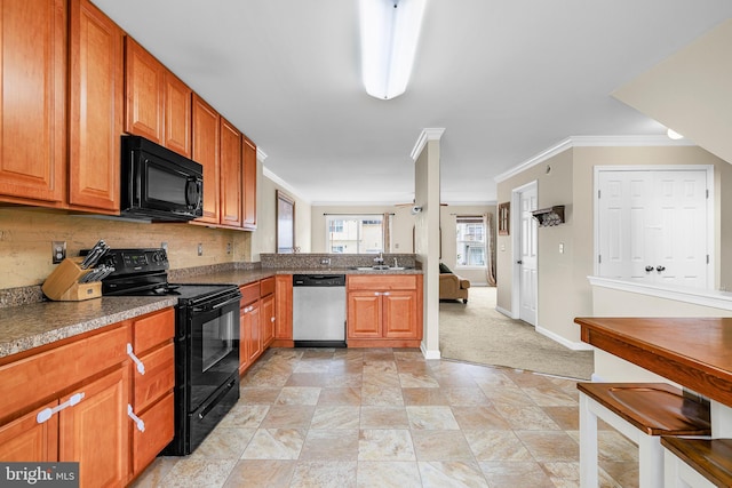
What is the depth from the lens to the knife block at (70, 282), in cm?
173.0
